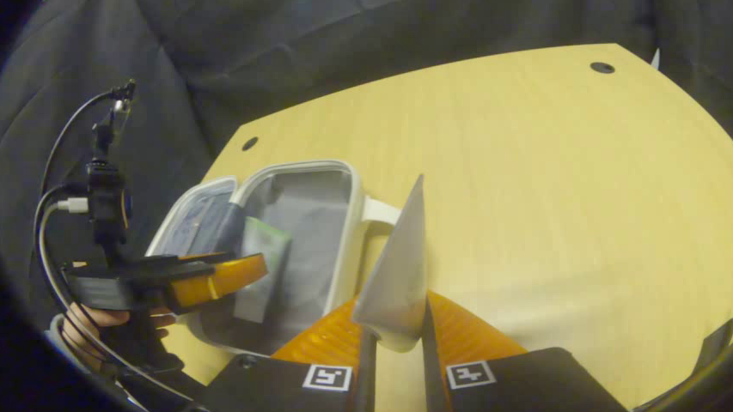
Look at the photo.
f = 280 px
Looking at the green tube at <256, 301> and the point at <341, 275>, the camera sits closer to the point at <341, 275>.
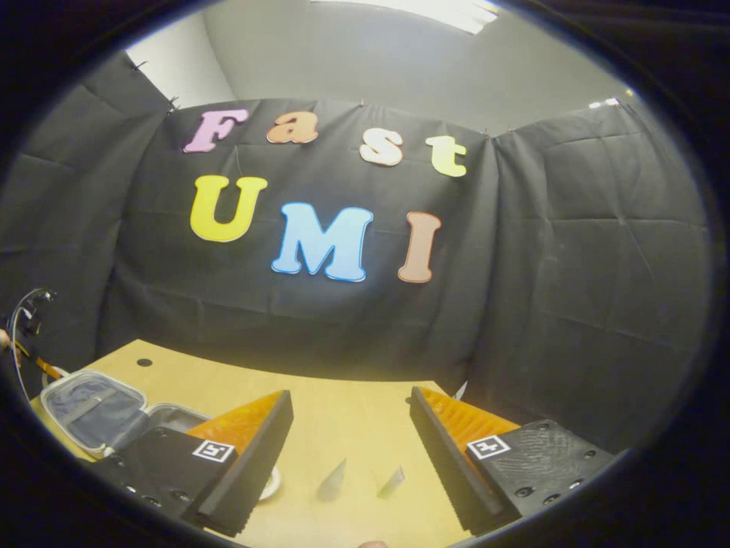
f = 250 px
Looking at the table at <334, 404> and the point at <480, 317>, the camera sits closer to the table at <334, 404>.
